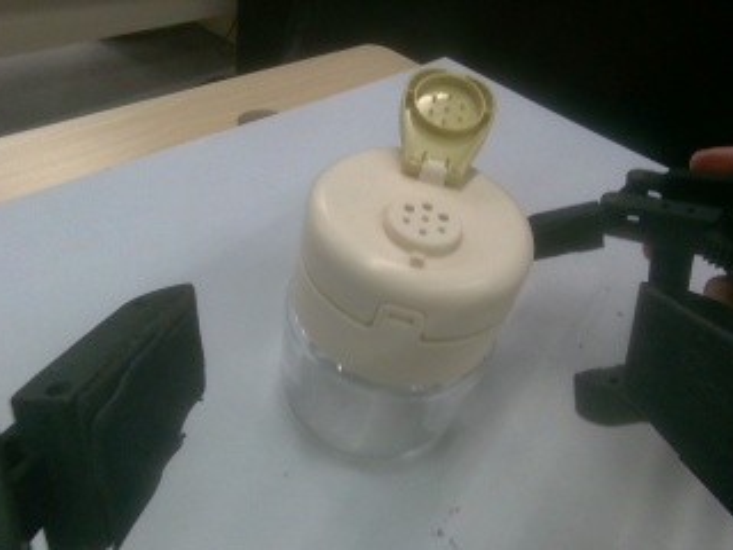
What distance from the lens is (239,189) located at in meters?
0.333

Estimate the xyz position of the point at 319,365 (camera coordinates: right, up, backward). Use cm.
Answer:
(-1.7, -3.2, -17.7)

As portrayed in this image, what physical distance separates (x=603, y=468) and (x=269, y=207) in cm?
24.1

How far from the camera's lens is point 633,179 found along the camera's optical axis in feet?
0.796

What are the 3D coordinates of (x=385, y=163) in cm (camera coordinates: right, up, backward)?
(0.7, 3.9, -17.6)

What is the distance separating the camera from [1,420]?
20.0 cm

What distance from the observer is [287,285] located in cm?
28.1

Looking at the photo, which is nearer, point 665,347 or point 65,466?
point 65,466

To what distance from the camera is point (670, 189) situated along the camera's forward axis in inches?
9.07

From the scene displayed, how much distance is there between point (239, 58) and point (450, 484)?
1558 millimetres

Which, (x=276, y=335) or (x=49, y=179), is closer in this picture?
(x=276, y=335)

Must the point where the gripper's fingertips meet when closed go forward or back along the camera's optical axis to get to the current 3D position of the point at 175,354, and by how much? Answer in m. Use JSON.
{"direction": "back", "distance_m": 0.032}

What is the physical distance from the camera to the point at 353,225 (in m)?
0.149

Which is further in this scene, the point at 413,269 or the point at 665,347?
the point at 413,269

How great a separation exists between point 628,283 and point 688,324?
0.943ft

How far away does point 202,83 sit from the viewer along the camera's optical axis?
1.633m

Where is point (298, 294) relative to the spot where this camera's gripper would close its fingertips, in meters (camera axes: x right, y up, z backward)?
(-0.033, 0.000, -0.058)

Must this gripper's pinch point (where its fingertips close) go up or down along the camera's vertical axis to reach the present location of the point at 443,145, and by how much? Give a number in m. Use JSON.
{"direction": "up", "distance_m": 0.052}

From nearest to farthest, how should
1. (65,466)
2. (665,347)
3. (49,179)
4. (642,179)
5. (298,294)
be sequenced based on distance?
(65,466) < (665,347) < (298,294) < (642,179) < (49,179)

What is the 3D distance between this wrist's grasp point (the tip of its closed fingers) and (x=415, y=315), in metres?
0.032

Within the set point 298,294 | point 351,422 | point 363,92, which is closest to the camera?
point 298,294

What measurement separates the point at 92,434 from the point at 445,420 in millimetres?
167

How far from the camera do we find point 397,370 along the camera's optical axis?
0.160 metres

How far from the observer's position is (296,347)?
188 millimetres

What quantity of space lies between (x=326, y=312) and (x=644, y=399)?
9.4cm

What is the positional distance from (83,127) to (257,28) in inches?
44.62

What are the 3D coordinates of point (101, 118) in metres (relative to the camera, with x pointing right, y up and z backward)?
(-0.216, 0.128, -0.400)
